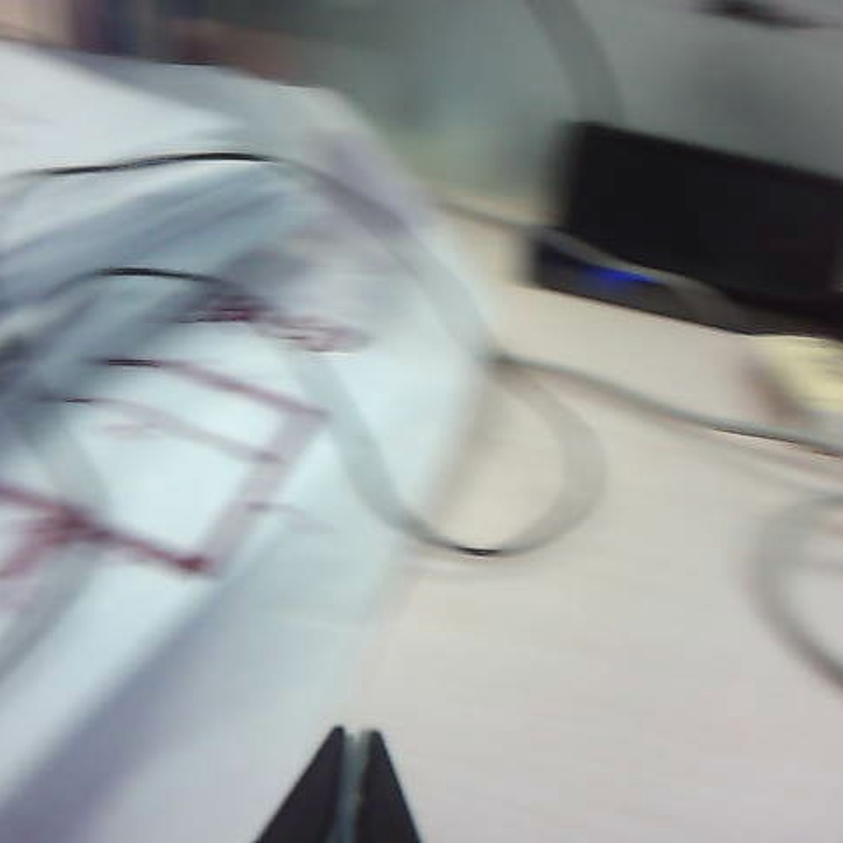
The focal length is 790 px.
Straight-line range from the fingertips to the bagged papers located at [86, 352]: 250 mm.
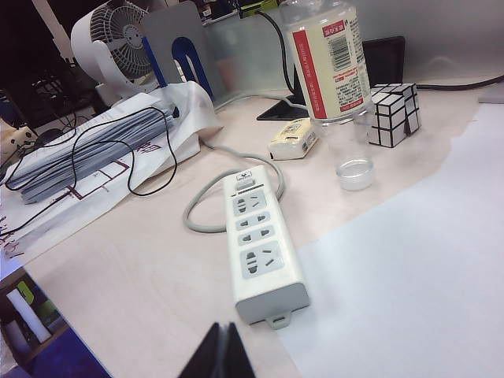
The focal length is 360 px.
Straight-line range from the fingertips to the power strip located at [260, 245]: 213 mm.
